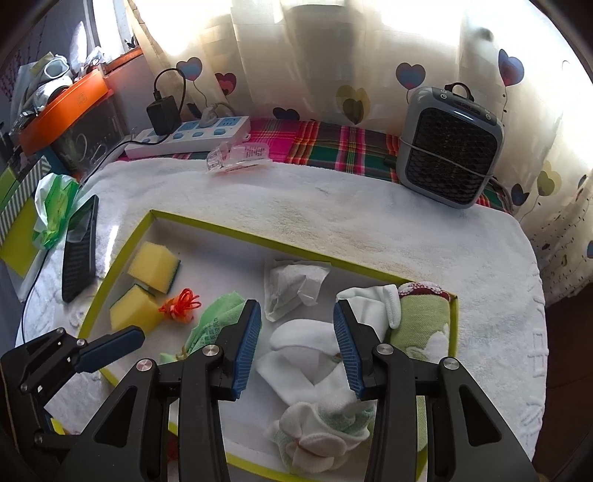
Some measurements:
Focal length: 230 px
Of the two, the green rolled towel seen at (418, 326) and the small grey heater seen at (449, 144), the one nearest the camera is the green rolled towel.
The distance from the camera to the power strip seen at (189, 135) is 31 centimeters.
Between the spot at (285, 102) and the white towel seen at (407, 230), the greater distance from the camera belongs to the spot at (285, 102).
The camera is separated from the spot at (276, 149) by 31 centimeters.
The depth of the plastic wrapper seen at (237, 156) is 27 centimeters.
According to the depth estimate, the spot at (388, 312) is 12 centimeters from the camera.
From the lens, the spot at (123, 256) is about 17 centimeters away.
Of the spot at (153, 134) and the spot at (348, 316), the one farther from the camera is the spot at (153, 134).
